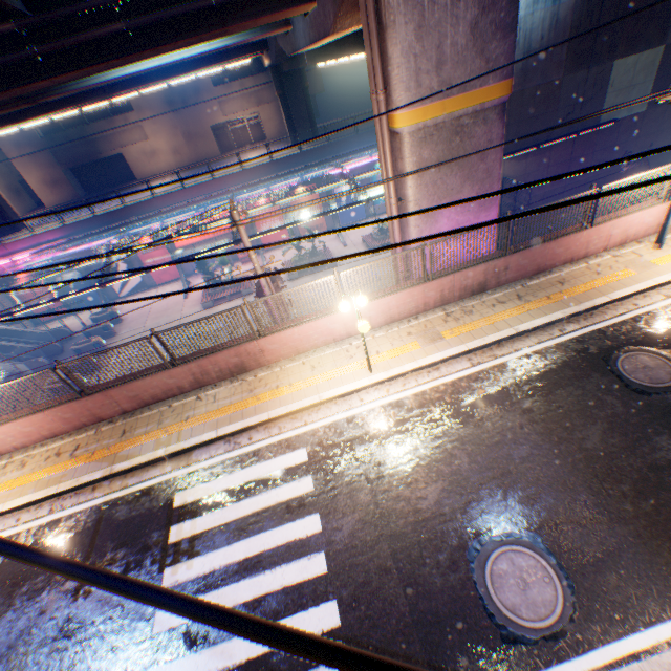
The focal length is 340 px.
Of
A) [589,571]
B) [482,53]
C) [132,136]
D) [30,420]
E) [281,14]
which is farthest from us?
[132,136]

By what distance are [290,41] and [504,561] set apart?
2023cm

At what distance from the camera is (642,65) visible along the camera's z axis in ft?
60.3

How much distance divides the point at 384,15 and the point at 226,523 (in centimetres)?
1149

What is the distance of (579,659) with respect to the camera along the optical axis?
14.7ft

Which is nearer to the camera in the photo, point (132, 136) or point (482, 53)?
point (482, 53)

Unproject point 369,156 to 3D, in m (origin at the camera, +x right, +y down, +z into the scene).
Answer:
(2.29, -12.00, 22.53)

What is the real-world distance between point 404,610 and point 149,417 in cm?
796

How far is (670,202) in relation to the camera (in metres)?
9.35

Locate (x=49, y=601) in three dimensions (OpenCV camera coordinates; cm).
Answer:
(-561, 522, 659)

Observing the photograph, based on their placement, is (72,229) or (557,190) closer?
(557,190)

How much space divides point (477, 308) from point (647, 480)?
17.8 ft

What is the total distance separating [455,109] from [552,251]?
16.2ft

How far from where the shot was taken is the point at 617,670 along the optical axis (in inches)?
171

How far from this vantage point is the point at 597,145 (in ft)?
67.3

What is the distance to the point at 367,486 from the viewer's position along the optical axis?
6.89 metres

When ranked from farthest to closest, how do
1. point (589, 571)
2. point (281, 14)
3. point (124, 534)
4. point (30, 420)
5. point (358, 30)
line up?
point (358, 30) → point (281, 14) → point (30, 420) → point (124, 534) → point (589, 571)

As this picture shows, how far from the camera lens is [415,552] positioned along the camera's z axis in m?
5.84

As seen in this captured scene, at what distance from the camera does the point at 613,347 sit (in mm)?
8094

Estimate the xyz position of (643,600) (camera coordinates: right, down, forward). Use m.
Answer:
(4.38, 3.77, 4.78)

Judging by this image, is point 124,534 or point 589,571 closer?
point 589,571

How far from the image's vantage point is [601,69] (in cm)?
1802

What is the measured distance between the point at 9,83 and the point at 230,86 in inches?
1514
